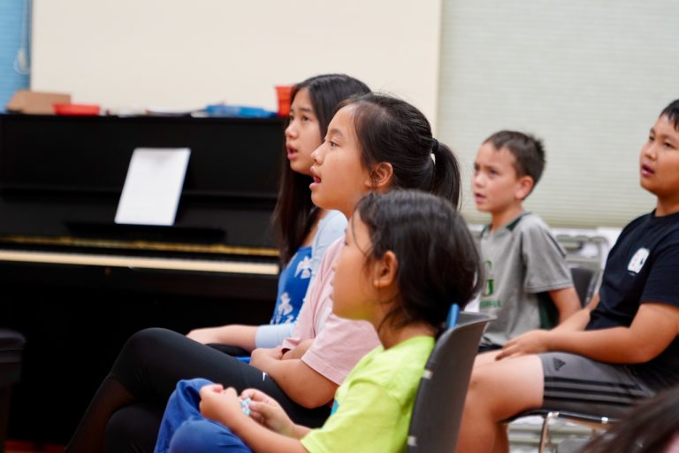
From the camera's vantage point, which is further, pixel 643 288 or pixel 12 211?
pixel 12 211

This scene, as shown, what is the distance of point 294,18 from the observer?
8164mm

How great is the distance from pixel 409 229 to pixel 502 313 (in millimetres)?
2873

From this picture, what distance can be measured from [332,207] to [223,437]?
109cm

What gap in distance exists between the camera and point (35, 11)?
818 centimetres

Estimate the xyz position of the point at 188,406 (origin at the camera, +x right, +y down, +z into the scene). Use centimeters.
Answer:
(-24, 29, 284)

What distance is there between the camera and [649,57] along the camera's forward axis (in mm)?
8195

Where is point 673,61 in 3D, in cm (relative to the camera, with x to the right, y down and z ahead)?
(156, -77, 819)

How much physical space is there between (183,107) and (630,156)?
2.11 meters

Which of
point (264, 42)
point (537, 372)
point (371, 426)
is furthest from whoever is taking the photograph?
point (264, 42)

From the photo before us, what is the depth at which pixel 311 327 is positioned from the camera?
3.60 meters

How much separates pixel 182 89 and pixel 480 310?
3077 mm

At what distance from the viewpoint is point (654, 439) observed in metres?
0.96

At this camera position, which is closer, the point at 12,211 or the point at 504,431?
the point at 504,431

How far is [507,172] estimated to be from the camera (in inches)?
233

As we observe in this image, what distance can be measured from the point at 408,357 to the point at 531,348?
206 cm

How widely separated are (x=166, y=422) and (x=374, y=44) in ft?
17.4

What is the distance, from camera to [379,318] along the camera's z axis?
105 inches

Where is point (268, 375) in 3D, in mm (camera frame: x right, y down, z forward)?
(-137, 286, 3359)

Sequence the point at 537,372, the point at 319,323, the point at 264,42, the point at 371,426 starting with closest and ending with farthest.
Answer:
the point at 371,426
the point at 319,323
the point at 537,372
the point at 264,42

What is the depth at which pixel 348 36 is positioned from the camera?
26.5ft

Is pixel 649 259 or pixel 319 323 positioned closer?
pixel 319 323

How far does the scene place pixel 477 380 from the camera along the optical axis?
4.11 metres
